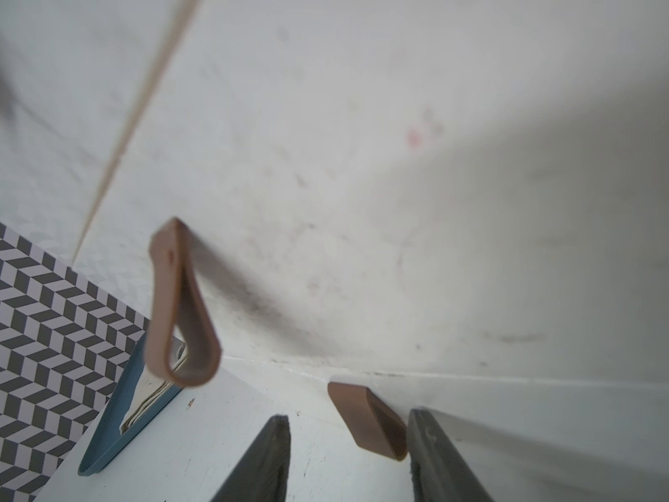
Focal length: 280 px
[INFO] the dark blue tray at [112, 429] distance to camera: 14 in.
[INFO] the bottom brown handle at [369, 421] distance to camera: 4 in.
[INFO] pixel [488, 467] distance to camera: 4 in.
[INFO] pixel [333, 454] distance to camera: 6 in.
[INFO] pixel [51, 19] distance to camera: 2 in.
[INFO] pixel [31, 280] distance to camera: 18 in.
